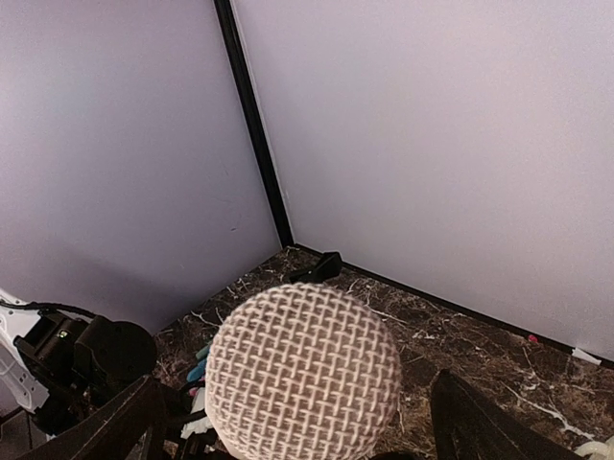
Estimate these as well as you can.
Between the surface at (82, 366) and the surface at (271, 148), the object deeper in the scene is the surface at (271, 148).
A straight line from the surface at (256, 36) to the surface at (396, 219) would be fifty-four centimetres long.
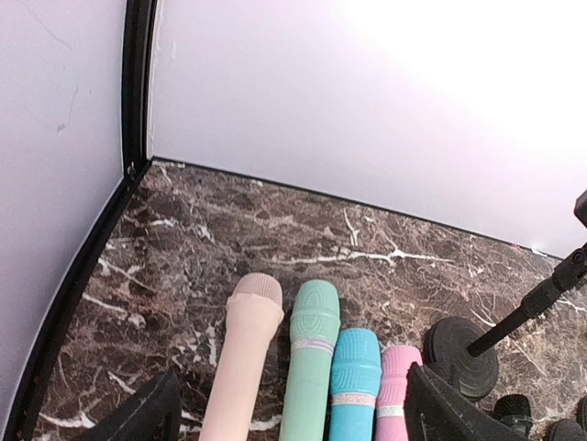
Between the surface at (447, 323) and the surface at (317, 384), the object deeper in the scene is the surface at (447, 323).
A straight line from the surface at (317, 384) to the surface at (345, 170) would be thirty-three centimetres long.
